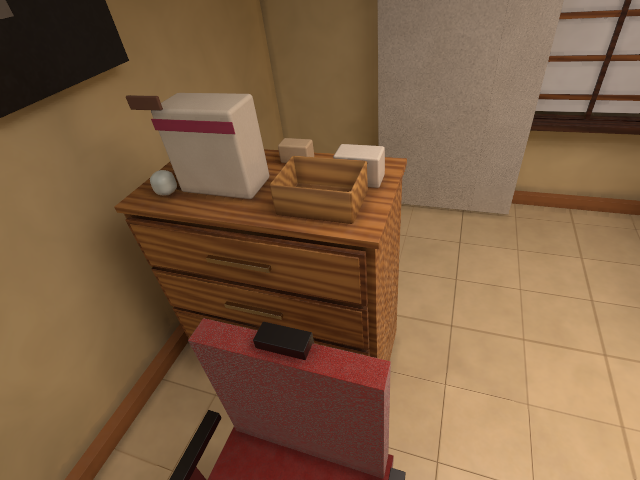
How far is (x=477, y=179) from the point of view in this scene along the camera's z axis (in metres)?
3.11

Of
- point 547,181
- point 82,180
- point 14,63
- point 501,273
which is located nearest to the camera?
point 14,63

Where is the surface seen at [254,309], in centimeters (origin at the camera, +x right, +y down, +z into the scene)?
(-28.6, 30.4, 167.6)

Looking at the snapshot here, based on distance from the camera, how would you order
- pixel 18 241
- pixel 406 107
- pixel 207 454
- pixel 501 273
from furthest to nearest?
pixel 406 107 > pixel 501 273 > pixel 207 454 > pixel 18 241

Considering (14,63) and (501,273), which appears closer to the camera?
(14,63)

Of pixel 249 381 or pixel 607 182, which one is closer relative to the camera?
pixel 249 381

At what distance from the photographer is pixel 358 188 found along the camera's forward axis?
52.22 inches

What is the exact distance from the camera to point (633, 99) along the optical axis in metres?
2.61

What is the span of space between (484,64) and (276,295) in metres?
2.15

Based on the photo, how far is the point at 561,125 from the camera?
2.76 m

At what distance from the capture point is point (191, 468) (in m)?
1.34

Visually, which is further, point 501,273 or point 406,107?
point 406,107

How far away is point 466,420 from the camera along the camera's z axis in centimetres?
199.6

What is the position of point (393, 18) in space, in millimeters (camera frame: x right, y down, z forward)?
(494, -1489, 2578)

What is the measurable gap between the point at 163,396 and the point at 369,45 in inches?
113.62

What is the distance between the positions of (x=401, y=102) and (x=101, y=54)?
6.609 feet

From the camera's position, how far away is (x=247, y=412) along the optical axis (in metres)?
1.40

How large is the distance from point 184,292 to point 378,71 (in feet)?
6.88

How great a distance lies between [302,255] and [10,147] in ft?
4.05

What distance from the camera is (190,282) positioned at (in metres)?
1.73

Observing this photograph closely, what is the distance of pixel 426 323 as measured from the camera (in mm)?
2487

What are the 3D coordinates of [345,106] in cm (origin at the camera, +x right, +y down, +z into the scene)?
(22.6, -118.3, 339.7)

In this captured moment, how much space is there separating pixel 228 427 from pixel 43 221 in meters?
1.38
